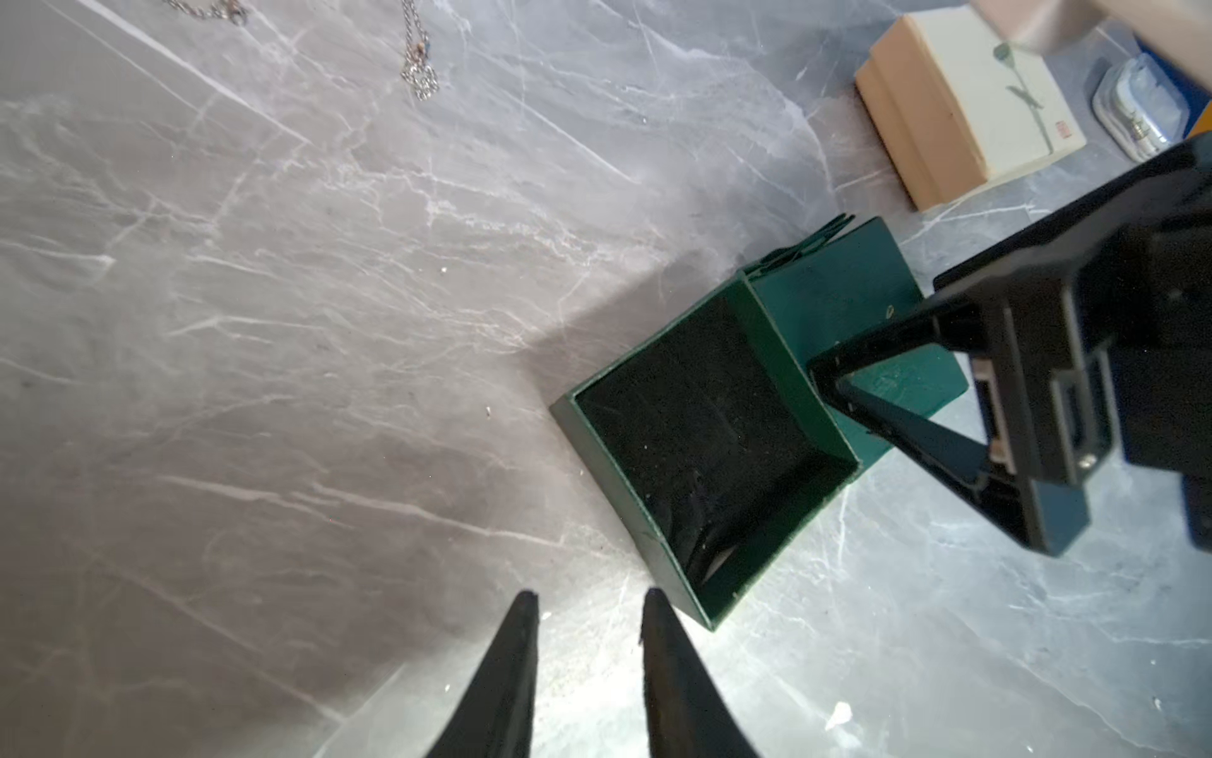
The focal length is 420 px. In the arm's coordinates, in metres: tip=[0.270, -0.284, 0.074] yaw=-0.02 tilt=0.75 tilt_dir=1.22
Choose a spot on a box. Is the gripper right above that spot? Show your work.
Box: pixel (966, 103)
Spot straight below the gripper: (544, 562)
Gap right in the image ≈ 0.189 m
Gap up in the image ≈ 0.190 m
Image right, in the arm's axes = (cos(yaw), sin(yaw)) = (cos(-0.02), sin(-0.02)) = (1.000, -0.020)
Image up, in the arm's axes = (-sin(yaw), cos(yaw)) = (0.020, 1.000)
Move = gap right · image right + gap up · image up = 0.189 · (1.000, -0.020) + 0.190 · (0.020, 1.000) = (0.193, 0.186) m
New position = tip + move = (0.270, -0.284) + (0.193, 0.186) = (0.463, -0.098) m
Length of the move = √(0.193² + 0.186²) = 0.268 m
Lined up (within 0.02 m)? 0.268 ≥ 0.02, so no
